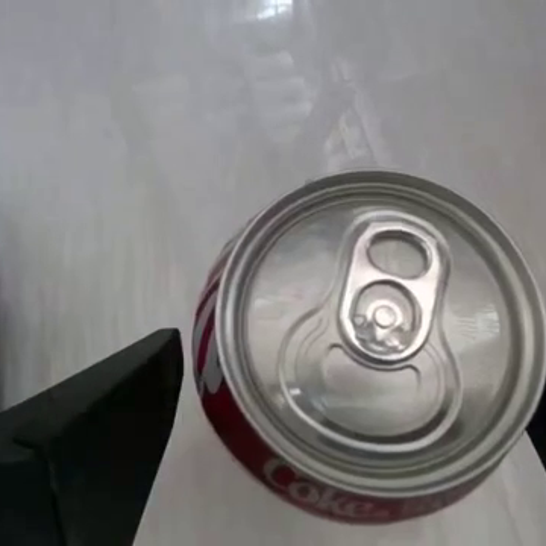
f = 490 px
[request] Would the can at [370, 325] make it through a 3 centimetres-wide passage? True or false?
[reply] false
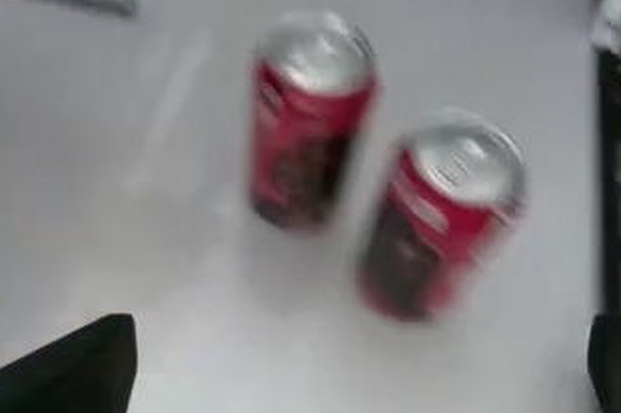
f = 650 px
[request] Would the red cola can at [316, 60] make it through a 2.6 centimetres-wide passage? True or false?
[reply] false
